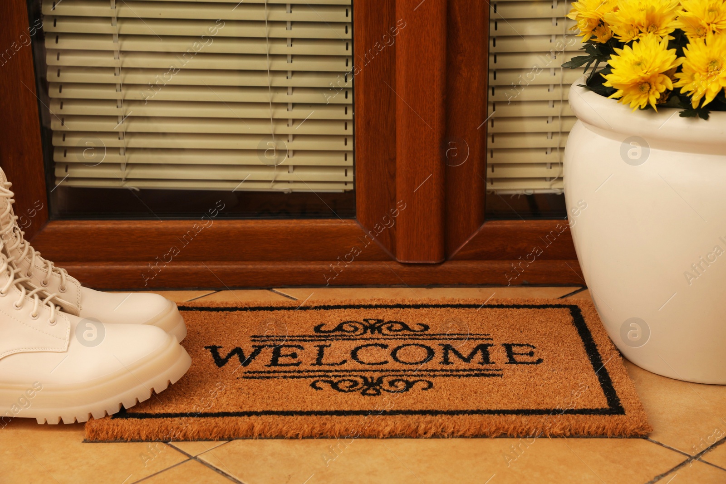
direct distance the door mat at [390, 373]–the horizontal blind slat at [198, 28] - 0.53 m.
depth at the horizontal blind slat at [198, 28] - 1.33 m.
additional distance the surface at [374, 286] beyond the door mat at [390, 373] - 0.24 m.
